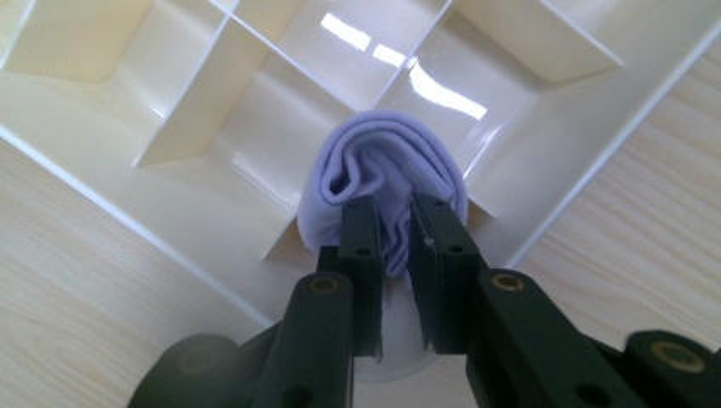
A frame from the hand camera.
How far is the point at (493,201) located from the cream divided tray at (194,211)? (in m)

0.112

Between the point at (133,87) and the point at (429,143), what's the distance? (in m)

0.155

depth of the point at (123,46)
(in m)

0.171

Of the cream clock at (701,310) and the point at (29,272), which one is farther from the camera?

not in this picture

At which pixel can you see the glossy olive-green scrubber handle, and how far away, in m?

can't see any glossy olive-green scrubber handle

